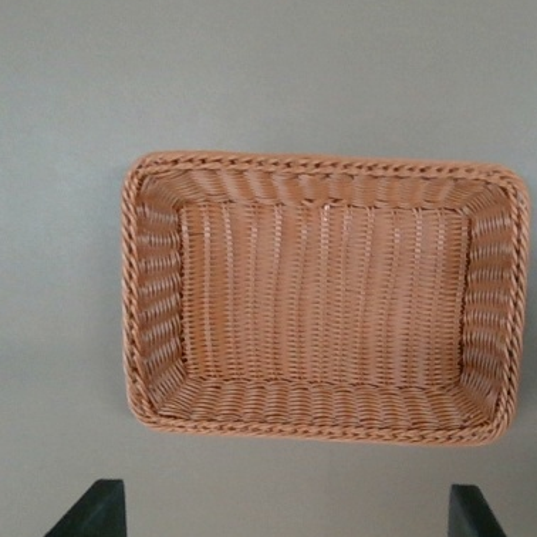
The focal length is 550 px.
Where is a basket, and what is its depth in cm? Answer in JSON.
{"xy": [313, 296], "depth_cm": 53.5}
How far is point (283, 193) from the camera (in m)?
0.51
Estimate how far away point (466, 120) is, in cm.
51.2
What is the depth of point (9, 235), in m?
0.53
